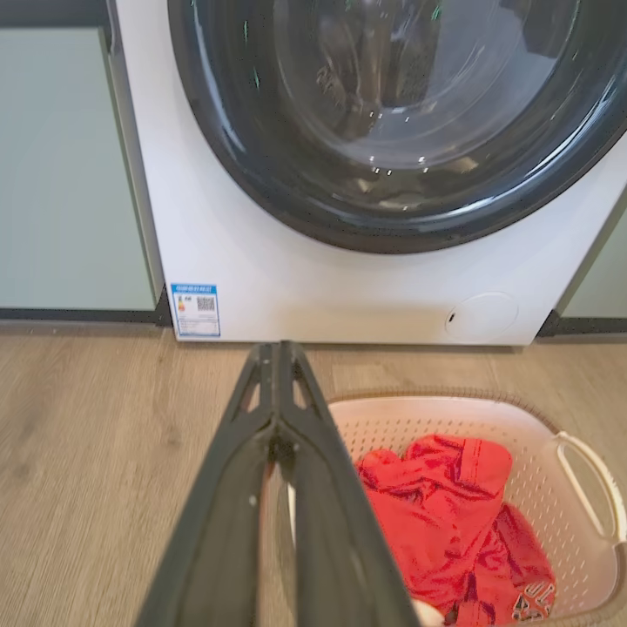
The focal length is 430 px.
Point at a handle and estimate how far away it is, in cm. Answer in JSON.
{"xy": [567, 441], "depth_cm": 43.5}
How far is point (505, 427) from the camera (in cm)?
48.9
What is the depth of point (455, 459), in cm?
50.1
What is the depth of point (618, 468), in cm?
59.2
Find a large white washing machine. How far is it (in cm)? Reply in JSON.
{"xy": [393, 142], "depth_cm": 49.7}
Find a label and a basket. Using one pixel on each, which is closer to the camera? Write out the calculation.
Label: pixel (192, 297), depth ≈ 64.1 cm
Basket: pixel (381, 421), depth ≈ 50.7 cm
Compare the depths: 50.7 < 64.1
Closer to the camera: basket
